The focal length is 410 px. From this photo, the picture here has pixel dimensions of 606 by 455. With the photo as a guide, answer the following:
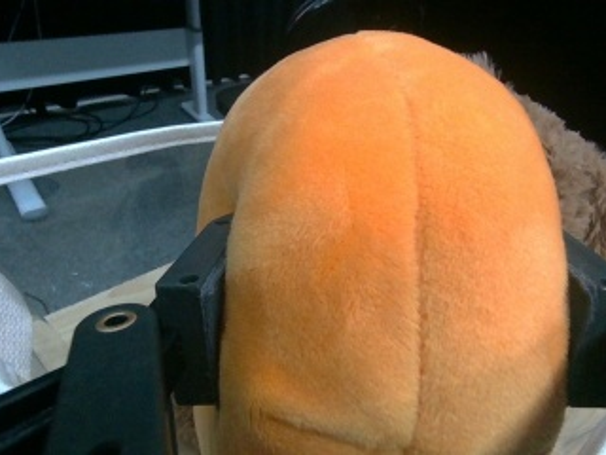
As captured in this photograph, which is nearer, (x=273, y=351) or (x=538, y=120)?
(x=273, y=351)

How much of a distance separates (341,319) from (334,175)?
2.3cm

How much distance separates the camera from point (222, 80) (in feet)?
7.124

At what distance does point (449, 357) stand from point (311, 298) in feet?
0.076

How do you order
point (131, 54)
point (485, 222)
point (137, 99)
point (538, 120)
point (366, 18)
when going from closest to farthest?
1. point (485, 222)
2. point (538, 120)
3. point (366, 18)
4. point (131, 54)
5. point (137, 99)

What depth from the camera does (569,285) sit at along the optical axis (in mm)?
71

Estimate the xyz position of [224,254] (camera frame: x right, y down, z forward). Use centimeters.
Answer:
(-1.5, 0.5, 8.2)

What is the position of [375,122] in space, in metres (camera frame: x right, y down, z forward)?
(0.012, -0.018, 0.069)

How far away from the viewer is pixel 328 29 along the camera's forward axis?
84.3 centimetres

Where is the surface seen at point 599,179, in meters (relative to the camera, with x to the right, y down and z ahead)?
(0.133, -0.022, 0.172)

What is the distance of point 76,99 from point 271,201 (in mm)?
2105

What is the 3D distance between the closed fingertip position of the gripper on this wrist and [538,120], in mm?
124

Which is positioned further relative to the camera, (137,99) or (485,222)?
(137,99)

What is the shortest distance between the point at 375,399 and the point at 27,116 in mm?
2117

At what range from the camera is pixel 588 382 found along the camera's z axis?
0.070 metres

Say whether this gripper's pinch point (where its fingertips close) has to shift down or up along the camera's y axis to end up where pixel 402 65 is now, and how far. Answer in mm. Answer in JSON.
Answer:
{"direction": "up", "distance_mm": 32}

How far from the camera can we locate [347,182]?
0.067 m

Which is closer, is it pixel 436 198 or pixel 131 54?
pixel 436 198

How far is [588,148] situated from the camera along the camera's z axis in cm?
17.8

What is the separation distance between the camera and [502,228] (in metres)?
0.063

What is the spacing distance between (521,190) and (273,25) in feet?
7.663

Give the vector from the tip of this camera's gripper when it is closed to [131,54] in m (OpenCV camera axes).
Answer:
(-0.670, -0.665, 1.521)

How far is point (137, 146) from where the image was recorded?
19.0 cm

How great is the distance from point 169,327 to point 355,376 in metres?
0.034

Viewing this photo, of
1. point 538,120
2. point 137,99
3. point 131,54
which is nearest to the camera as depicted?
point 538,120

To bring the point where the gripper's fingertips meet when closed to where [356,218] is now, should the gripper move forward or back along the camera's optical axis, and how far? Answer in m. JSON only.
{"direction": "back", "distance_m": 0.045}

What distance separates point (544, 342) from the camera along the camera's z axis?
0.210 feet
